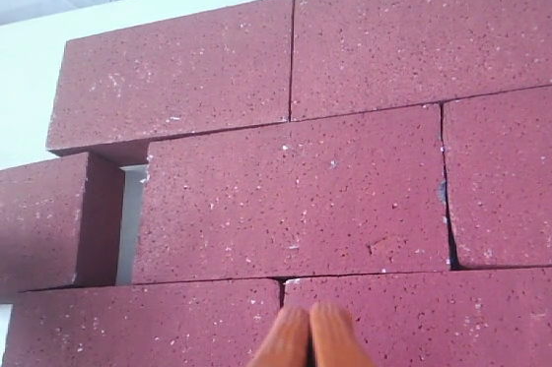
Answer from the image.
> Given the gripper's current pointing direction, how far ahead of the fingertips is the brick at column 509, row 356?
132 mm
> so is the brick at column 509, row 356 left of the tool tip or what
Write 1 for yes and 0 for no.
0
